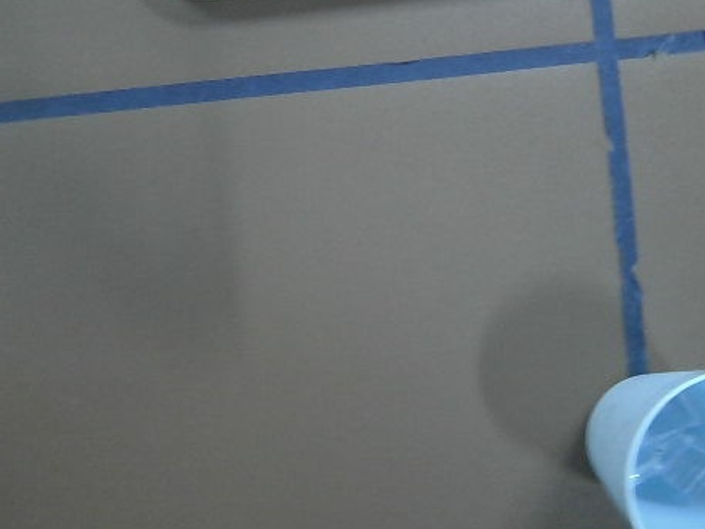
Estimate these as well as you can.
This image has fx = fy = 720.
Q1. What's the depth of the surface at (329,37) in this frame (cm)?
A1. 33.8 centimetres.

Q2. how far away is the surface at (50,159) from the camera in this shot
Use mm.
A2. 339 millimetres.

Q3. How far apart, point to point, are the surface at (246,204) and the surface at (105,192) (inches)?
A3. 2.6 inches.

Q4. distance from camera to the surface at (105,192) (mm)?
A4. 338 millimetres.

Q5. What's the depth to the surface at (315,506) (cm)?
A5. 32.7 centimetres.

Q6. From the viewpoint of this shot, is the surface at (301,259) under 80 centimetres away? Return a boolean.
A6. True

